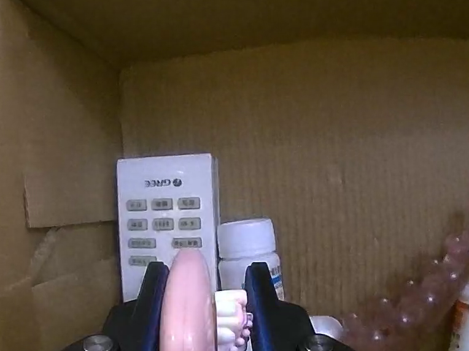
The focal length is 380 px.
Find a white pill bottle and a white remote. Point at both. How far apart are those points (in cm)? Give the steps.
White pill bottle: pixel (247, 242), depth ≈ 15.5 cm
White remote: pixel (168, 195), depth ≈ 16.4 cm
Offset in the image plane ≈ 3.8 cm
Depth offset = 16.4 - 15.5 = 0.9 cm
Distance = sqrt(offset in the image plane^2 + depth offset^2) = sqrt(3.8^2 + 0.9^2) = 3.9 cm
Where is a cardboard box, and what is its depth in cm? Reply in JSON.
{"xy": [380, 56], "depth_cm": 16.7}
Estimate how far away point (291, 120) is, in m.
0.175
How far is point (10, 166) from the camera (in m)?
0.105
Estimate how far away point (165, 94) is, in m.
0.188
